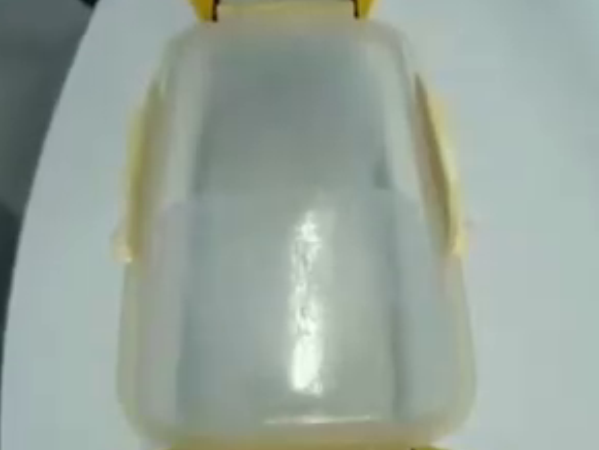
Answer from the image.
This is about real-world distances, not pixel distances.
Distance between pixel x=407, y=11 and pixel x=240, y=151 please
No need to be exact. 20 centimetres.
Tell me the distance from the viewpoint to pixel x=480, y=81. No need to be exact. 28 centimetres.
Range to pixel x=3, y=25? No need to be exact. 25 centimetres.
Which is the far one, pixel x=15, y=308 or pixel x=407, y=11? Pixel x=407, y=11.
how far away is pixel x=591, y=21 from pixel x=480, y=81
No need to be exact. 19 centimetres.
